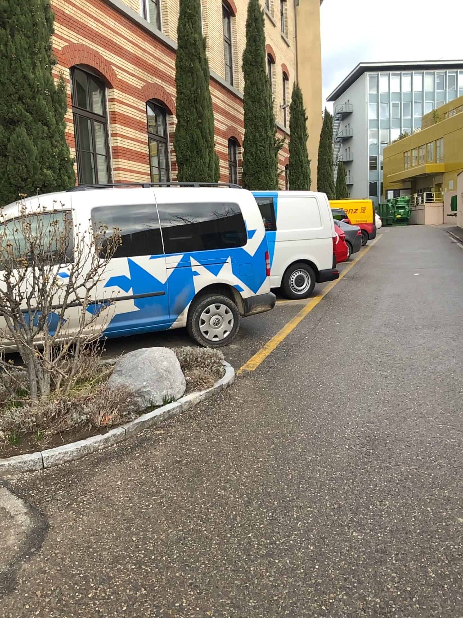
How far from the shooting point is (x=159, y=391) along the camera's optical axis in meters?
3.96

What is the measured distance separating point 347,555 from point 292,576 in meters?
0.30

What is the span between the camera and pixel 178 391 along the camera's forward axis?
4070 mm

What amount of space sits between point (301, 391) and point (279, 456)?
1.12m

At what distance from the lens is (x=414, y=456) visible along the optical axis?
3.18 m

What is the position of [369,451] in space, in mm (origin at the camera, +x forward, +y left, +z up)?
(3283, -886, -954)

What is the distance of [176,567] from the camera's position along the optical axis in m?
2.27

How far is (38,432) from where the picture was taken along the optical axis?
3402 millimetres

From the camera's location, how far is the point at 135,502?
9.16 feet

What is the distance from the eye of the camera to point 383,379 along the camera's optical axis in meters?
4.42

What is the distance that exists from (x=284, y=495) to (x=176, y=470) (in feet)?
2.31

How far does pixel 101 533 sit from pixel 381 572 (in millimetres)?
1322

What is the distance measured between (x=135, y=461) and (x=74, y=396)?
71 cm

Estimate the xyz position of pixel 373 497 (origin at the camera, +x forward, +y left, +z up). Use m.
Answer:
(2.77, -0.77, -1.05)

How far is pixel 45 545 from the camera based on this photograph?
244 centimetres

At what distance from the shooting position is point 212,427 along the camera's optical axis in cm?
374

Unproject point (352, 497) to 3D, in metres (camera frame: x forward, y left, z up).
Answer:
(2.78, -0.66, -1.06)
